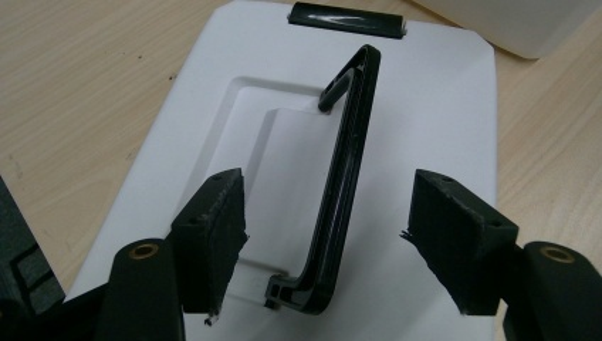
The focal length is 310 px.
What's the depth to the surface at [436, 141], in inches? That's 6.1 in.
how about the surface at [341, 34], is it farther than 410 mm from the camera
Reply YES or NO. NO
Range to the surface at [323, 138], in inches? Approximately 6.2 in.
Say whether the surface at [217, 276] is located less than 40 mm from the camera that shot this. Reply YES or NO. NO
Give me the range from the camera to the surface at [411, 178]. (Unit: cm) Maybe 14.8 cm.
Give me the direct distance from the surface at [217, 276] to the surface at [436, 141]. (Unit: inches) It comes to 5.0 in.
